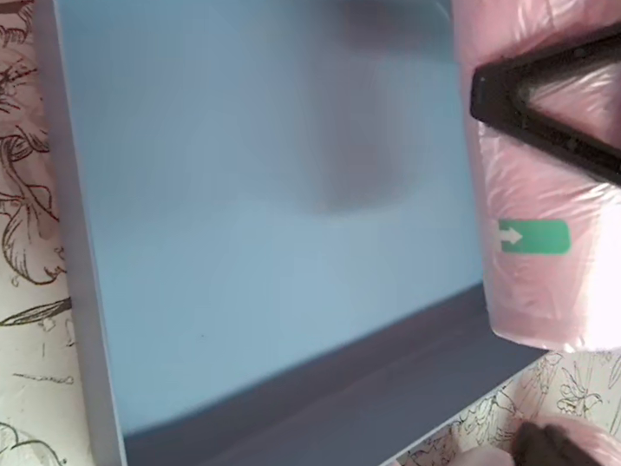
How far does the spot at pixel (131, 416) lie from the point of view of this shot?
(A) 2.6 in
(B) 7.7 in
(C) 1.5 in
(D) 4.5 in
B
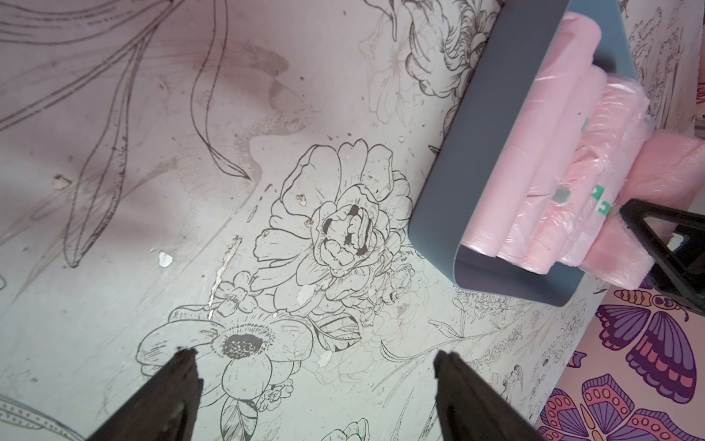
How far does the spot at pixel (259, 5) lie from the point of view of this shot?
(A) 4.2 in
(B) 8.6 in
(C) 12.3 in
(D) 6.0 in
A
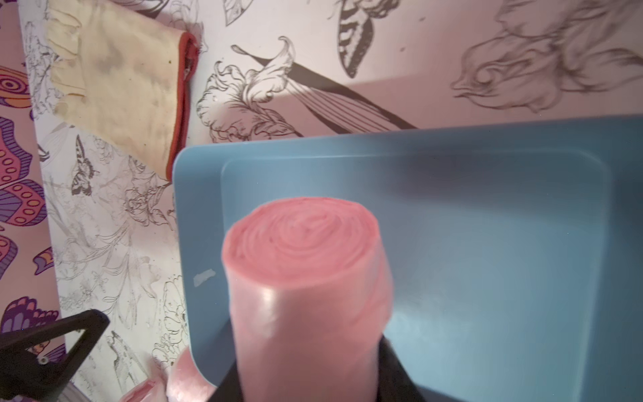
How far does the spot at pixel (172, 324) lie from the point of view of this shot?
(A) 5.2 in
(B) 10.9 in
B
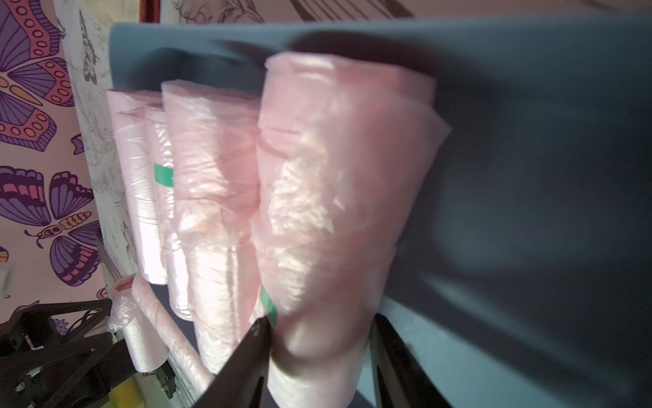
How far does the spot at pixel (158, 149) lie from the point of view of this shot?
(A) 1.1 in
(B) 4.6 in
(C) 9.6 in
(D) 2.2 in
B
